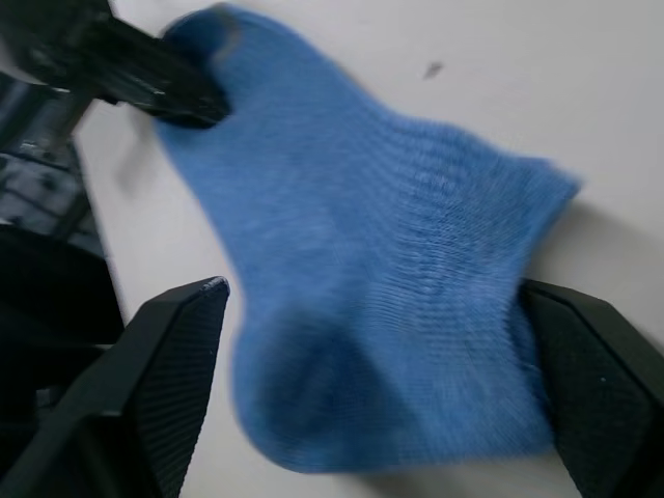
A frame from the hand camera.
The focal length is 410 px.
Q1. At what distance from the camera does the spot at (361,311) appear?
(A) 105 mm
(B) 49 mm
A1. A

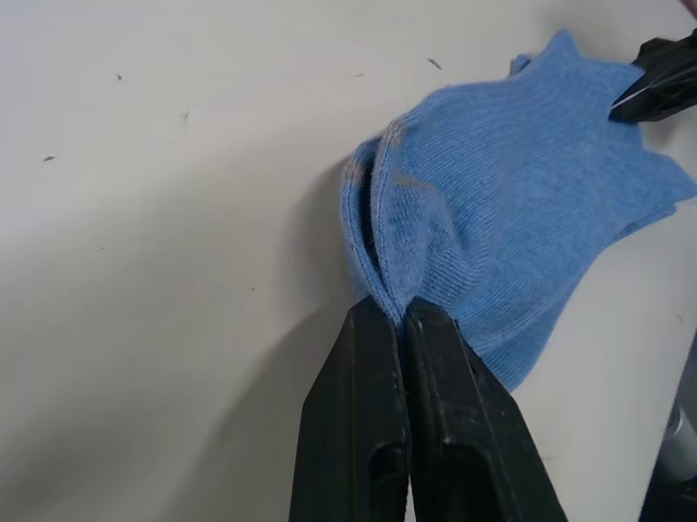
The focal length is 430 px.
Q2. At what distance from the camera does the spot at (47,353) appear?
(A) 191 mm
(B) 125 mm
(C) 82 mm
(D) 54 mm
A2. C

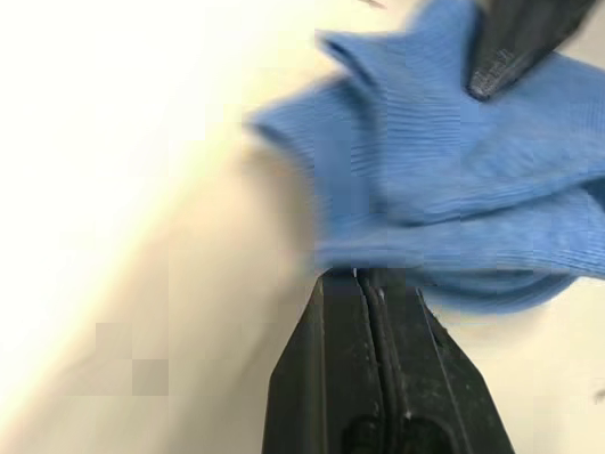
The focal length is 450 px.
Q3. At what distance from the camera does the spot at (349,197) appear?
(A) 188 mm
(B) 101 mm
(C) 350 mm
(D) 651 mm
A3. B

